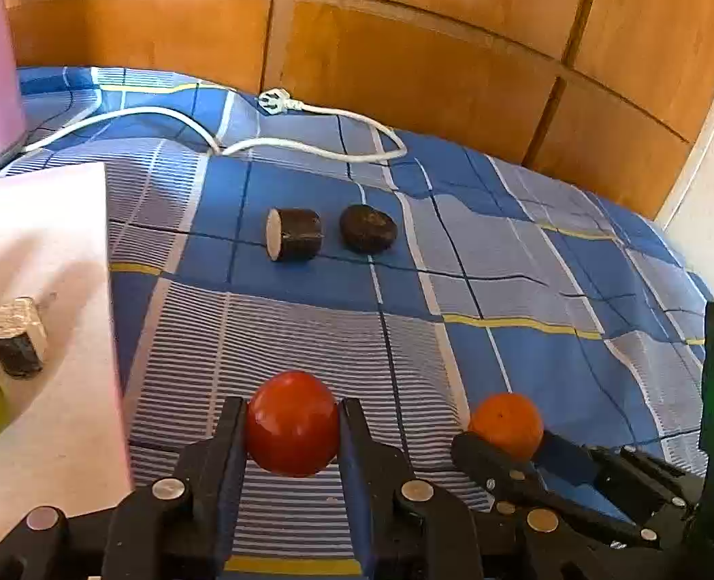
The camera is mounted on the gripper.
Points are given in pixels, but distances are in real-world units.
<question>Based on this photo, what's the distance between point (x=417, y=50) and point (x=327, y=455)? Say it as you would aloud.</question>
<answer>forty-eight centimetres</answer>
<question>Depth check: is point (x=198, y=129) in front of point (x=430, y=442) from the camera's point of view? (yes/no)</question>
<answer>no</answer>
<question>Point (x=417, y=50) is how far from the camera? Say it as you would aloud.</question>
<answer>forty-four centimetres</answer>
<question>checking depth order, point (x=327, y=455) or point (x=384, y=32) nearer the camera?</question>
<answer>point (x=327, y=455)</answer>
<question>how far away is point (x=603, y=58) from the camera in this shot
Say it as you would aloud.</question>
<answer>forty-five centimetres</answer>
